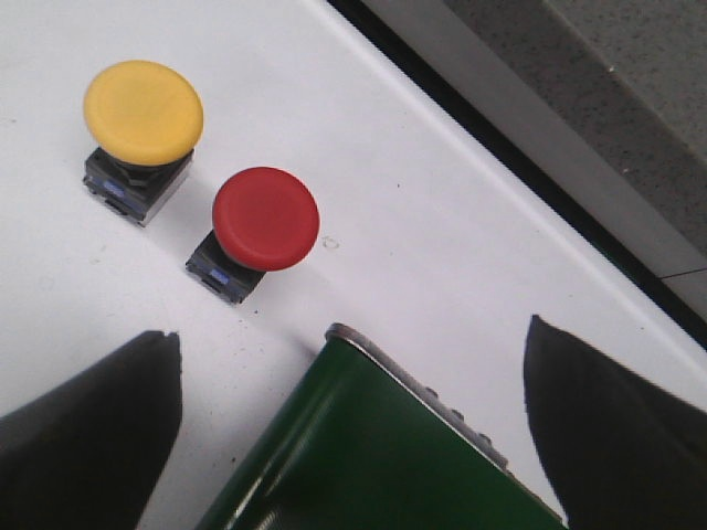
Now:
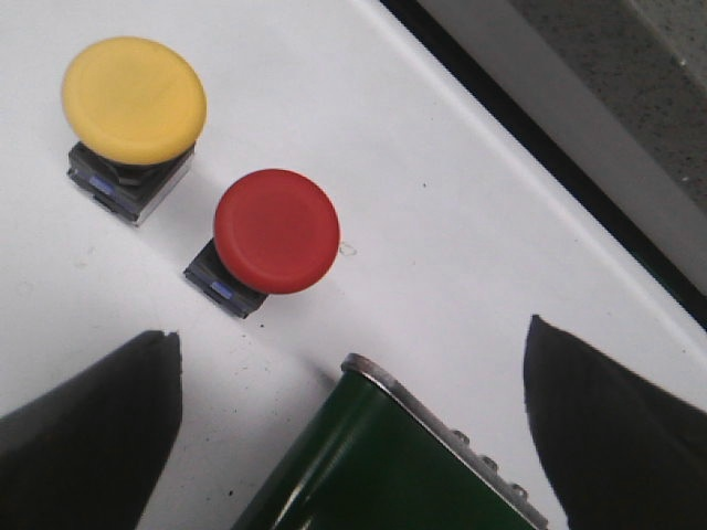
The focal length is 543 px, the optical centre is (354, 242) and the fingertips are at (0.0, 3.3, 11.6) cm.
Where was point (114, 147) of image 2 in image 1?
[127, 150]
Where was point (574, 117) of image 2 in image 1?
[528, 121]
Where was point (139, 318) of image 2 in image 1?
[147, 307]
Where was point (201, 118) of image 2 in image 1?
[199, 126]
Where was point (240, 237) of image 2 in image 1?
[234, 223]
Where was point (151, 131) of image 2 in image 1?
[159, 137]
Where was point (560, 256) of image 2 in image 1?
[524, 245]
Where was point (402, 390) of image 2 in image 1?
[377, 350]
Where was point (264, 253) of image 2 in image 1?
[256, 235]
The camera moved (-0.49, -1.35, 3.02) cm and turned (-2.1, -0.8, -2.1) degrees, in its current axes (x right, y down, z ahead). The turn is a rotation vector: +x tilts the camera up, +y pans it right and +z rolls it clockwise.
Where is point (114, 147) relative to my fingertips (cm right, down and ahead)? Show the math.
Same point in image 1: (127, 150)
Lens distortion: small
With the camera's turn undone = (127, 150) rotated by (2.1, 0.8, 2.1) degrees = (138, 122)
Parallax in y = 122 - 147 = -25 px
Pixels from centre = 122 - 242 = -120 px
Depth = (focal length * move down - pixels from centre * move ahead) / parallax = (543 * (-1.35) - (-120) * 3.02) / (-25) = (-733.05 - (-362.4)) / (-25) = -370.65 / (-25) = 14.8 cm
Right of the camera = (x - centre x) * depth / focal length = (114 - 354) * 14.8 / 543 = -6.5 cm
Down from the camera = (y - centre y) * depth / focal length = (147 - 242) * 14.8 / 543 = -2.6 cm
Offset = (right, down, depth) - fingertips = (-6.5, -2.6, 14.8) - (0.0, 3.3, 11.6) = (-6.5, -5.9, 3.2) cm
Would closing now pinch that exact spot? no
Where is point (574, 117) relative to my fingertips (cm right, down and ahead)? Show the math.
Same point in image 1: (528, 121)
Lens distortion: small
With the camera's turn undone = (528, 121) rotated by (2.1, 0.8, 2.1) degrees = (543, 106)
Parallax in x = 543 - 574 = -31 px
Pixels from centre = 543 - 354 = 189 px
Depth = (focal length * move right - pixels from centre * move ahead) / parallax = (543 * (-0.49) - 189 * 3.02) / (-31) = (-266.07 - 570.78) / (-31) = -836.85 / (-31) = 27.0 cm
Right of the camera = (x - centre x) * depth / focal length = (574 - 354) * 27.0 / 543 = 10.9 cm
Down from the camera = (y - centre y) * depth / focal length = (117 - 242) * 27.0 / 543 = -6.2 cm
Offset = (right, down, depth) - fingertips = (10.9, -6.2, 27.0) - (0.0, 3.3, 11.6) = (10.9, -9.5, 15.4) cm
Would closing now pinch that exact spot? no
